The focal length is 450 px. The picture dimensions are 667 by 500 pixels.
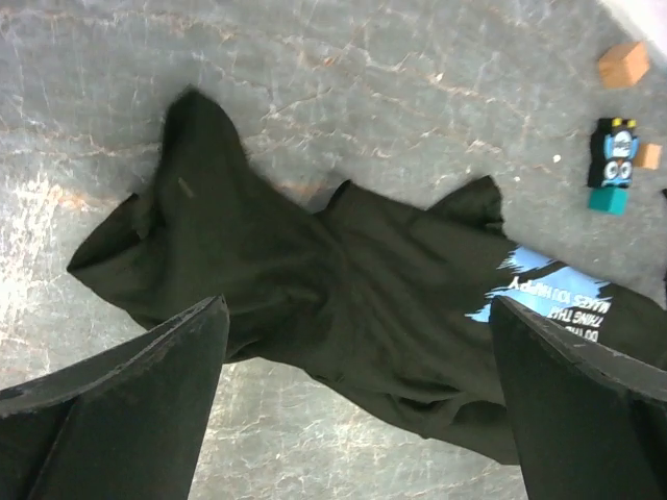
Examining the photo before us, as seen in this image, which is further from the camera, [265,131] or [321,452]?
[321,452]

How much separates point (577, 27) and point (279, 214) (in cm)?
33.7

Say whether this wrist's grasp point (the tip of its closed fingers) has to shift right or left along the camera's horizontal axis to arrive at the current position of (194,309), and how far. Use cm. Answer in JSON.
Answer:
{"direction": "left", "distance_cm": 4.8}

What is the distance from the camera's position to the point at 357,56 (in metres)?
0.315

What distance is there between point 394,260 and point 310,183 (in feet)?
0.274

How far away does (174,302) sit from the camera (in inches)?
10.36

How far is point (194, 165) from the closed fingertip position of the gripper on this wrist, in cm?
15.0

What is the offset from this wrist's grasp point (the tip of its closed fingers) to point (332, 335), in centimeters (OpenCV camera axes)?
(-0.8, 3.9, 15.5)

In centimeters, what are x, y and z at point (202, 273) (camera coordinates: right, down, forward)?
(-7.6, 1.4, 26.9)

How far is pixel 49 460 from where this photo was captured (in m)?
0.067

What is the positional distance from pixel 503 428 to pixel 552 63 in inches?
13.75

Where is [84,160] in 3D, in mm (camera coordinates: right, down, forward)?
(-137, -49, 258)

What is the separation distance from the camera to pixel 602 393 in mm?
77

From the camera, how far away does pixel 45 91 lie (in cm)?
24.5

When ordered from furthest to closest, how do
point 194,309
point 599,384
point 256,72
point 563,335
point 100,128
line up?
point 256,72, point 100,128, point 194,309, point 563,335, point 599,384

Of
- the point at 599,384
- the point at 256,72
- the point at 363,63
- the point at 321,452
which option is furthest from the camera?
the point at 321,452

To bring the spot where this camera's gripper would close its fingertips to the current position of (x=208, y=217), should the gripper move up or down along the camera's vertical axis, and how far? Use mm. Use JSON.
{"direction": "up", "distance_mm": 38}

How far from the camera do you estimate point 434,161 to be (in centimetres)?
35.8

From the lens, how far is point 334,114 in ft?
1.035

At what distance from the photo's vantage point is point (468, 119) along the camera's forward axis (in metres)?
0.366

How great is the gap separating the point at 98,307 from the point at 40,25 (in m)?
0.154

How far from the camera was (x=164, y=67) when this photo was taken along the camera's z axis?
0.874ft

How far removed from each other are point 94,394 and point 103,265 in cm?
19.9

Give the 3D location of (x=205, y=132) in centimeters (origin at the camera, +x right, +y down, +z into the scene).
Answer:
(-7.1, -6.6, 25.8)

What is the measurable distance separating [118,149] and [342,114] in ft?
0.474

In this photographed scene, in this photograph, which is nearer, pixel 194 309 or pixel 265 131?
pixel 194 309

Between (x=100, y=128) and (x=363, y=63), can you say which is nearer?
(x=100, y=128)
